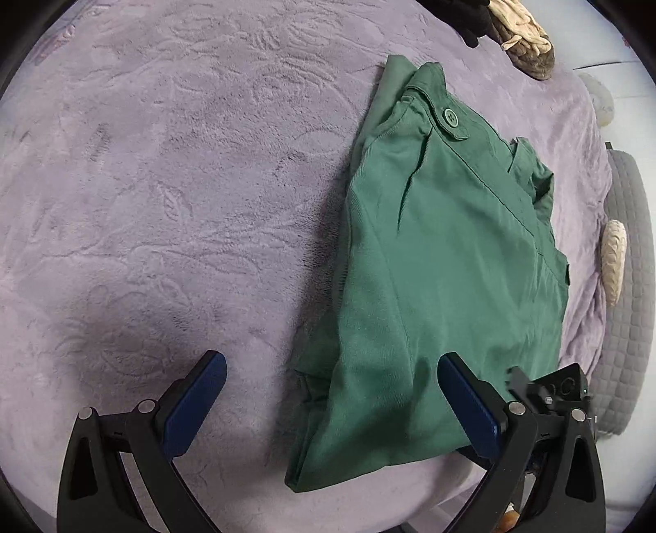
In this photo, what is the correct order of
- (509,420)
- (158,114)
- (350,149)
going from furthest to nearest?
(350,149)
(158,114)
(509,420)

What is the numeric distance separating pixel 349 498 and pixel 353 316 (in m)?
0.17

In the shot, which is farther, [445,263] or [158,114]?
[445,263]

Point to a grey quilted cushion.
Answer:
[627,287]

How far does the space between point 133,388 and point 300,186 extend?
0.430ft

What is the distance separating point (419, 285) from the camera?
0.14 meters

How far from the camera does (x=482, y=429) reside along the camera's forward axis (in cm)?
6.5

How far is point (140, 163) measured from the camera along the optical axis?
0.269ft

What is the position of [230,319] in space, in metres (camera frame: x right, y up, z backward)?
(-0.045, -0.018, -0.109)

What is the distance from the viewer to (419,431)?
0.382 ft

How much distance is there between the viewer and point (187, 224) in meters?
0.10

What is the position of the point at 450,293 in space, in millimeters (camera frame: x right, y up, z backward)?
(79, -8, -154)

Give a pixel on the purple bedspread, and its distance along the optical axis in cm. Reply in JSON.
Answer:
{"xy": [163, 184], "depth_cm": 8.9}

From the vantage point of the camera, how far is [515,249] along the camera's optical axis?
191 millimetres

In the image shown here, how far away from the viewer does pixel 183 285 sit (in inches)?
3.87

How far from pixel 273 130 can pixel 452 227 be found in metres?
0.12

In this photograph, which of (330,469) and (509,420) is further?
(330,469)

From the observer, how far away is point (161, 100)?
8.0 centimetres

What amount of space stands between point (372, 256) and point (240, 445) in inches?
4.79
